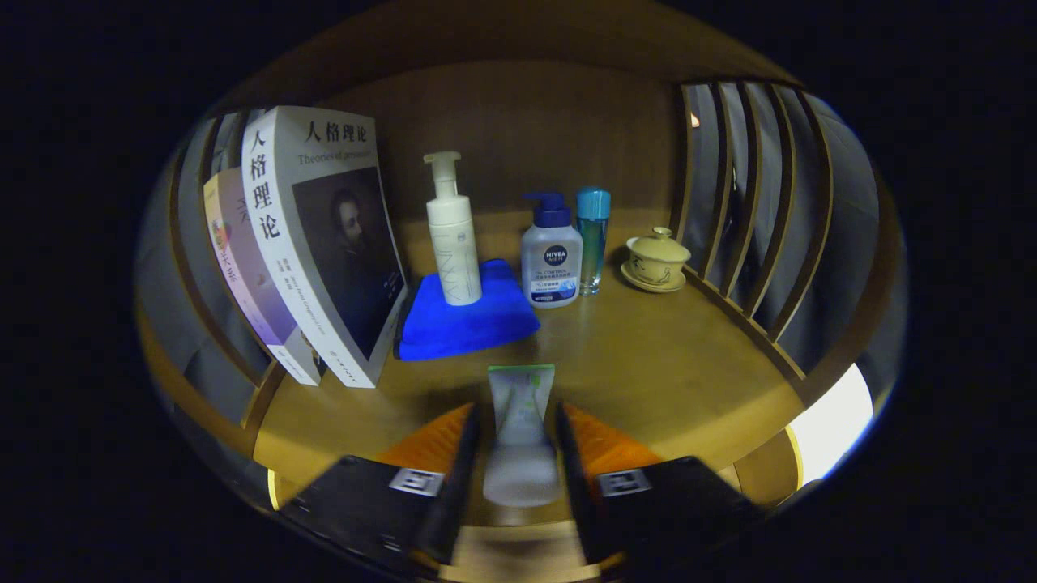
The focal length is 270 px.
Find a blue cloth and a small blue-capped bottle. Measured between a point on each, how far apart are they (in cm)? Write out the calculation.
Blue cloth: at (448, 330), depth: about 23.4 cm
Small blue-capped bottle: at (592, 197), depth: about 23.2 cm
Difference in the image plane: about 19.9 cm
Depth difference = 23.4 - 23.2 = 0.2 cm
Total distance = sqrt(difference in the image plane^2 + depth difference^2) = sqrt(19.9^2 + 0.2^2) = 19.9 cm
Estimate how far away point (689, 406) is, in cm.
16.9
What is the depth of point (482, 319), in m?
0.245
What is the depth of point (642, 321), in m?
0.265
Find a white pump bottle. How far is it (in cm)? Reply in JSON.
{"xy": [451, 231], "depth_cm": 23.0}
